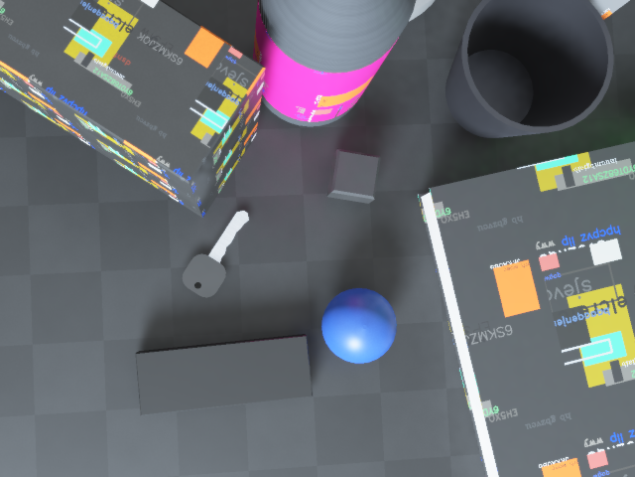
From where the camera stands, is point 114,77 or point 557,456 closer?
point 114,77

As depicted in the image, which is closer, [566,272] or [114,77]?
[114,77]

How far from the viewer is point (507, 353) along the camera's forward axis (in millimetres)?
489

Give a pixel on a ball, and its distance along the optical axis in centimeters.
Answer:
(359, 325), 47.1 centimeters

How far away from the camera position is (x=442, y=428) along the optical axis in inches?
20.26

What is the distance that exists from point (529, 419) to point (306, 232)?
168 millimetres

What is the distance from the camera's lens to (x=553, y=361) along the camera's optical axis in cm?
49.1

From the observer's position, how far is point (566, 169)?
0.499m

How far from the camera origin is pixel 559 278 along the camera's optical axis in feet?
1.622

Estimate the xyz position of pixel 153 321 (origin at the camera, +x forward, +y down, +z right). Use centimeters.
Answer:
(50.2, 4.8, -9.6)

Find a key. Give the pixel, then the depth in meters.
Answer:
[211,263], 0.504 meters

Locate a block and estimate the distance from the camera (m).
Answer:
(223, 374), 0.487 m

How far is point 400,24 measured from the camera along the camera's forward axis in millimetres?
371

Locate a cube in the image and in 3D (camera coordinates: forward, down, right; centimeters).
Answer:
(353, 176), at (49.3, -3.6, 2.1)

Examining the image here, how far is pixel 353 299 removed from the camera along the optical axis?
0.478m

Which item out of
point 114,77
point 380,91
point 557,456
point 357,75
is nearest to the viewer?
point 114,77

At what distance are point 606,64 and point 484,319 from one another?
15.4 cm

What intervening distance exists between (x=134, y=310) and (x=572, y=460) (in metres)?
0.266

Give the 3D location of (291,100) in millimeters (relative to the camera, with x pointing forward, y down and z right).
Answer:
(464, -74, -14)

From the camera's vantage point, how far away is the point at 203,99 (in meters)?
0.353

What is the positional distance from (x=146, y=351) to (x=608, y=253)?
0.272 m
